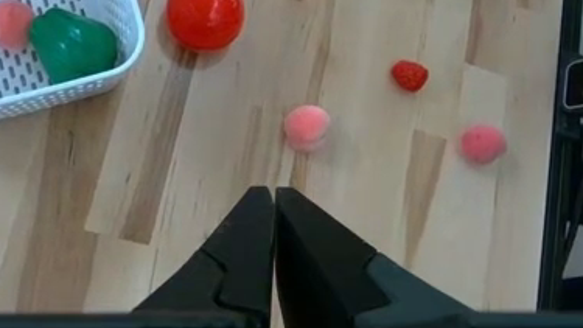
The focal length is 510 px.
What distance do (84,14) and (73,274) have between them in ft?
0.578

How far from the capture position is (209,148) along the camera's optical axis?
1.173ft

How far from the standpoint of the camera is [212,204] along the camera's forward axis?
0.355 metres

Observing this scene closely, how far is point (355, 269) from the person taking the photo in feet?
0.235

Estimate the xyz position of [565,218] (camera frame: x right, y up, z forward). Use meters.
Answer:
(0.231, -0.045, 0.459)

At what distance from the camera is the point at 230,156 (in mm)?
363

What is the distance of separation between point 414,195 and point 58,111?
0.901 feet

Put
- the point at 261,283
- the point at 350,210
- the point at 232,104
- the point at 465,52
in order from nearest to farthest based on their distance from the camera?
the point at 261,283
the point at 232,104
the point at 350,210
the point at 465,52

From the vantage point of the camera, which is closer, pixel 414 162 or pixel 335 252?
pixel 335 252

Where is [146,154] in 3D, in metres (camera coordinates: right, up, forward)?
(-0.101, 0.006, 0.342)

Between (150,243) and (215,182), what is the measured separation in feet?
0.201

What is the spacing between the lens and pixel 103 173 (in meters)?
0.330

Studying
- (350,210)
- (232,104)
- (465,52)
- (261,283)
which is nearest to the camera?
(261,283)

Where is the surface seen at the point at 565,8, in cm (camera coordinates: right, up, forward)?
(25.3, 14.6, 48.7)

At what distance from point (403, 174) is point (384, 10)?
0.136 metres

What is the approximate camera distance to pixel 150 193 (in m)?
0.340

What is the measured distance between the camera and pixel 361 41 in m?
0.409

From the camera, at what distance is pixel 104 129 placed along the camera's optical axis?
0.333 meters

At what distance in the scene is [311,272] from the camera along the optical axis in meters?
0.076

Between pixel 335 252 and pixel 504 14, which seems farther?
pixel 504 14

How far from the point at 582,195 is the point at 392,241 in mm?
183

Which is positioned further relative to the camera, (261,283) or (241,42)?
(241,42)

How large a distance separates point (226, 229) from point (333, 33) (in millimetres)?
341
